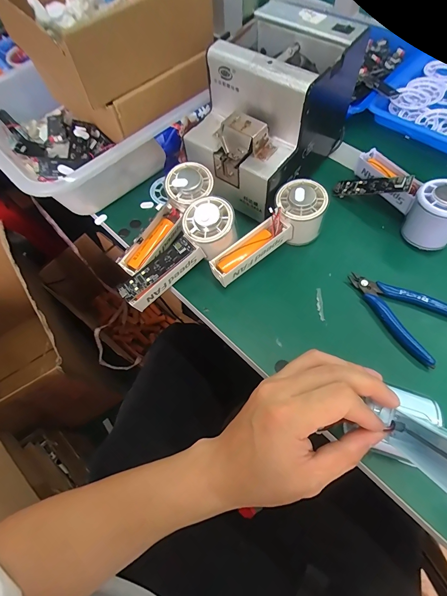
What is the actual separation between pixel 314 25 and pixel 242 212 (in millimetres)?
208

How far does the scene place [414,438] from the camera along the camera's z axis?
0.759 feet

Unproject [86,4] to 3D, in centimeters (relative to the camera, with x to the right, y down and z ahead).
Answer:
(-14.7, -31.5, 33.2)

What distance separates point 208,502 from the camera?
0.24 m

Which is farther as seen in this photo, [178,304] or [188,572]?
[178,304]

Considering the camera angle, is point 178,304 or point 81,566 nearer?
point 81,566

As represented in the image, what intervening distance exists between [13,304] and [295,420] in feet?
3.83

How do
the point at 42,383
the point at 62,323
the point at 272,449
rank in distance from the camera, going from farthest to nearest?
the point at 62,323, the point at 42,383, the point at 272,449

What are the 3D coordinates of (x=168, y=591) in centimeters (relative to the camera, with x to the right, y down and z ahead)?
(-5.7, 30.8, 32.5)

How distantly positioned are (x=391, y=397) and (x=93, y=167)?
0.37m

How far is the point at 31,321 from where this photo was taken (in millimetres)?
1148

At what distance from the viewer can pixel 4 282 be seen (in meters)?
1.02

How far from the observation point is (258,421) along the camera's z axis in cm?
22.2

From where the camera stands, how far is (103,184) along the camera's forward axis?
1.240ft

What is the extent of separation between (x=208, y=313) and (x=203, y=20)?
1.111 ft

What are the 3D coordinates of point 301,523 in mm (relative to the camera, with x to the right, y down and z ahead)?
(91, 264, 363)

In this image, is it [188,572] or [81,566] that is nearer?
[81,566]

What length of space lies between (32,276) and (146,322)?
0.37m

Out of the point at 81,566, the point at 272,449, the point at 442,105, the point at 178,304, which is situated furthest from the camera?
the point at 178,304

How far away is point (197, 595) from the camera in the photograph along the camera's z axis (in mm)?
329

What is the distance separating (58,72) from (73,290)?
2.445 ft

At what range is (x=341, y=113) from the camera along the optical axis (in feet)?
1.28

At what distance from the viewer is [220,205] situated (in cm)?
33.5
